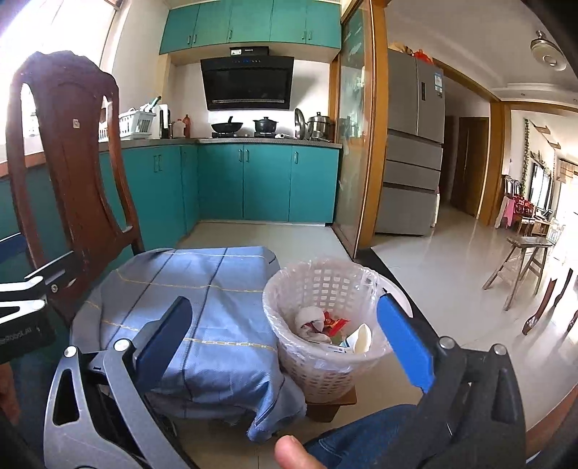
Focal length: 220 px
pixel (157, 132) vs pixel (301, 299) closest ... pixel (301, 299)
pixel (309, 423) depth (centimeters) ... 49
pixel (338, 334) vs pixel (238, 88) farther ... pixel (238, 88)
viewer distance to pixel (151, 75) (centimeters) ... 143
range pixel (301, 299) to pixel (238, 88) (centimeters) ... 220
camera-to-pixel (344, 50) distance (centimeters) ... 153
